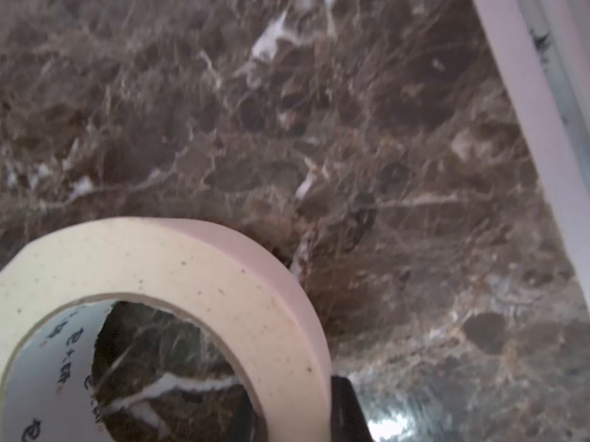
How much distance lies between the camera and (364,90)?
0.122m

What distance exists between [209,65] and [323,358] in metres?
0.111

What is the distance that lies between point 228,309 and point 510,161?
11.7 centimetres

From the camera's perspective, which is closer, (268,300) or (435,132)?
(268,300)

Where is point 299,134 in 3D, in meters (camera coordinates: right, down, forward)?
(0.002, -0.032, 0.123)

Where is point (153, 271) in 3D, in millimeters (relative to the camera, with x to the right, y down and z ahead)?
(-38, 13, 81)

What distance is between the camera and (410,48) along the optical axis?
4.79 inches

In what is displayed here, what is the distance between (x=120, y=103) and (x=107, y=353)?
9.9 cm

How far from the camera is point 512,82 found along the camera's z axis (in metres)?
0.121

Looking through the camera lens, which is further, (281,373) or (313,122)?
(313,122)

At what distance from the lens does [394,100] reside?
0.401 ft

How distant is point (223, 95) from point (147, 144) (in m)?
0.037

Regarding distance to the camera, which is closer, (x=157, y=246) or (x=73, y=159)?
(x=157, y=246)

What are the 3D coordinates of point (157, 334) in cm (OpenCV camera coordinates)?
(-5.8, 4.5, 12.7)

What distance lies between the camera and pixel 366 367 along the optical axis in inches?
4.89

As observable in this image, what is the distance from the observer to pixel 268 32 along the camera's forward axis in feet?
0.405

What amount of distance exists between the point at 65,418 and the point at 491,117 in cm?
18.7

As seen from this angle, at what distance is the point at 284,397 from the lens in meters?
0.077

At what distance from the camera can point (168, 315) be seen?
0.126m

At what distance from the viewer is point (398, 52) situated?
12.2cm

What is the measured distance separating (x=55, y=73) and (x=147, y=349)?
0.382ft
